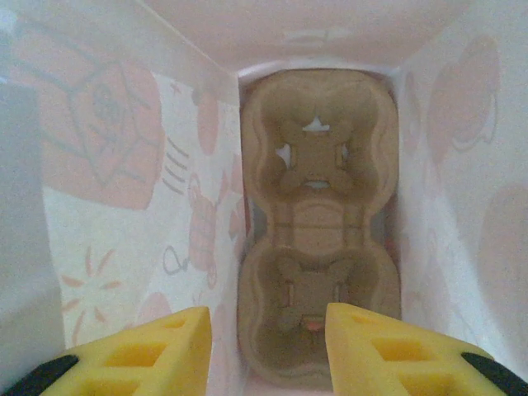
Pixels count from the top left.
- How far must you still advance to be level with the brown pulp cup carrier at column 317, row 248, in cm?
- 10.8 cm
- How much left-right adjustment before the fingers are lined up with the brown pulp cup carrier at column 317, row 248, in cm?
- right 3.4 cm
